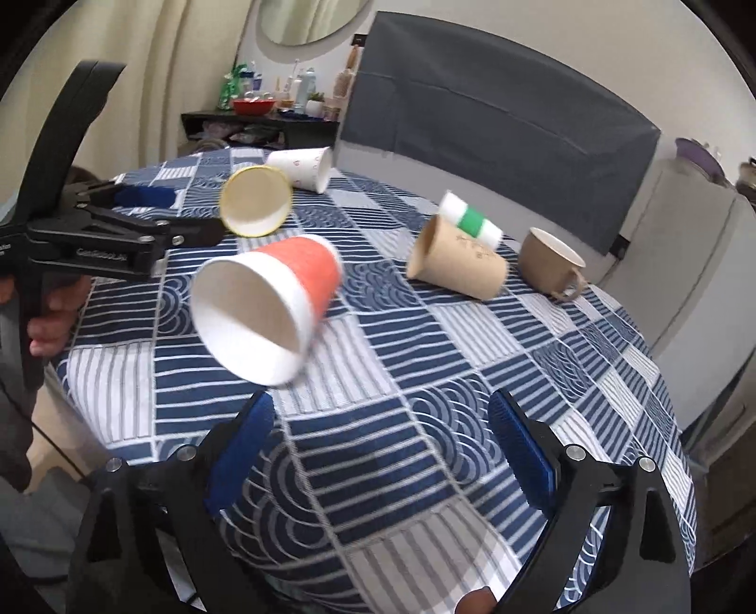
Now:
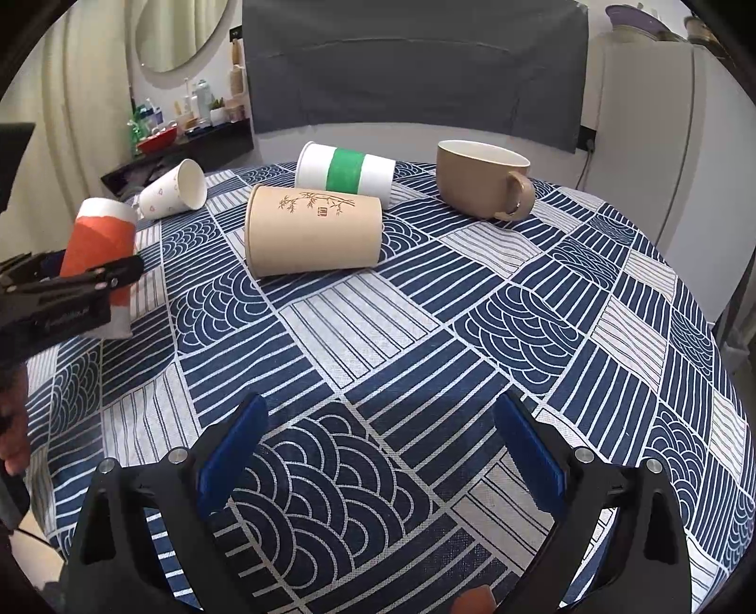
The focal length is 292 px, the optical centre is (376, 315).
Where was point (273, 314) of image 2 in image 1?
[424, 308]
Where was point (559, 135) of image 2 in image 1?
[598, 238]
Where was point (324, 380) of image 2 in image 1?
[466, 360]
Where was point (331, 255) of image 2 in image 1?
[471, 284]
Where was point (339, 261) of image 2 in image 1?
[472, 289]
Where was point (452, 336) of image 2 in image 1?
[529, 358]
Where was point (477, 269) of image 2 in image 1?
[540, 325]
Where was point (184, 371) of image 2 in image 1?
[361, 324]
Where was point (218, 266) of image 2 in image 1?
[364, 253]
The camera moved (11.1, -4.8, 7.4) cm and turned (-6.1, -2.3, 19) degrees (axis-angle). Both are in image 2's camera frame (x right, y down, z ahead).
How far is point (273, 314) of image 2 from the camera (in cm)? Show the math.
Match in image 1: (424, 308)
Lens distortion: small
Without the rotation = (424, 308) rotated by (6.1, 2.3, -19) degrees = (426, 260)
Shift in x = 426 - 273 = 153 px
Pixels from centre = 426 - 376 = 50 px
Depth = (focal length × move right - pixels from centre × move ahead) / shift = (292 × 11.1 - 50 × 7.4) / 153 = (3241.2 - 370) / 153 = 2871.2 / 153 = 18.8 cm
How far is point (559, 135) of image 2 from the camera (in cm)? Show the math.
Match in image 1: (598, 238)
Lens distortion: too large to triangulate
Estimated depth ≈ 68.0 cm
